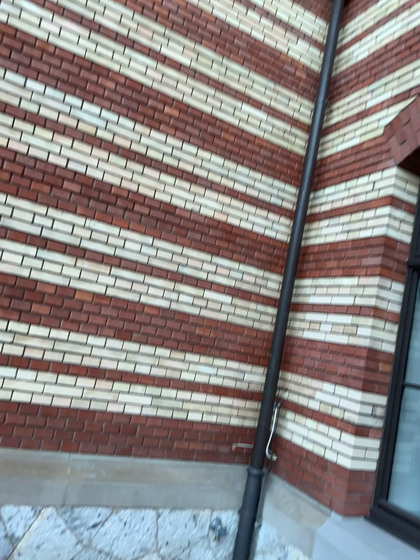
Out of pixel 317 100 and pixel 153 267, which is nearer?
pixel 153 267

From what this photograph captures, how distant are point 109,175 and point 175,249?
28.3 inches

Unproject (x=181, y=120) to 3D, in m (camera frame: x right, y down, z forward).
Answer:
(-0.21, -1.19, 3.57)

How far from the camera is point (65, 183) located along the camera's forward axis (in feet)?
10.3

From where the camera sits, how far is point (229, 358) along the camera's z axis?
12.0ft

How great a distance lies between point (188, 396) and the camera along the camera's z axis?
11.5 ft

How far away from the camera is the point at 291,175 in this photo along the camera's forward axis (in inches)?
158

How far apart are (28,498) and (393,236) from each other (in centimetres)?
291

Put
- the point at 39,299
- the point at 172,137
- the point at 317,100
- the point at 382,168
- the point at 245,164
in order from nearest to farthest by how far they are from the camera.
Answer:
the point at 39,299
the point at 382,168
the point at 172,137
the point at 245,164
the point at 317,100

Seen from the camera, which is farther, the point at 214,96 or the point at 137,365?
the point at 214,96

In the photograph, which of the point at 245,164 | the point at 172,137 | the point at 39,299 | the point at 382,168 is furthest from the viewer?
the point at 245,164

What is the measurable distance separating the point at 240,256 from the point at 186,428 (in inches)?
55.3

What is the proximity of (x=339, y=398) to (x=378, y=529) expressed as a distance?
81 cm

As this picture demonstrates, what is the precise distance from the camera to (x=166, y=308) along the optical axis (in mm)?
3439

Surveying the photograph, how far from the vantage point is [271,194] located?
3.91 m

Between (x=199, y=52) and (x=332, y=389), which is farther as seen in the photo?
(x=199, y=52)

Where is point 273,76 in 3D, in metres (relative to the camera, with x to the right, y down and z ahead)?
(0.55, -1.70, 3.97)

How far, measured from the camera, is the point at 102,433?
10.4 feet

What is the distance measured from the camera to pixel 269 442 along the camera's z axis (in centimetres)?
362

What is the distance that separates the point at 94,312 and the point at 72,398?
59 cm

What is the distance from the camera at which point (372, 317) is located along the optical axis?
10.5 feet

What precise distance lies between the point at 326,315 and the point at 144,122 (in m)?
1.97

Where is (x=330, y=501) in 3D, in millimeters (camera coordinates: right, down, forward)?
(796, 1492, 3037)
